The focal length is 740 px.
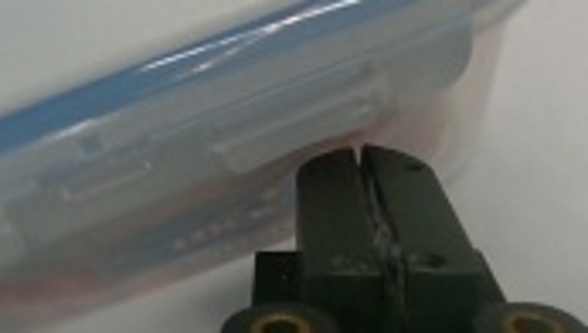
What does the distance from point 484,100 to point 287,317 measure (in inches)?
3.46

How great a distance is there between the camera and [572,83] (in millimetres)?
147

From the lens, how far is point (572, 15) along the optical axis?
153mm

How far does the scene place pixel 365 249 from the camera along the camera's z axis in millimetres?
83

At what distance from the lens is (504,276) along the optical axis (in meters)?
0.133

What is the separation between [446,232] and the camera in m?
0.086

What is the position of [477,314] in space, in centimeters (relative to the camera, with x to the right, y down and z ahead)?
(1.8, 1.5, 7.4)

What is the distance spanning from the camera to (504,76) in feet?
0.490

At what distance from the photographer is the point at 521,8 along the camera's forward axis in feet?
0.511

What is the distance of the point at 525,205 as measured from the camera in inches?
5.42

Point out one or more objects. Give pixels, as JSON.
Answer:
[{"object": "lid latch", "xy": [290, 137]}]

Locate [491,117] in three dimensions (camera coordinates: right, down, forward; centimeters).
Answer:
(3.9, -1.0, 14.6)
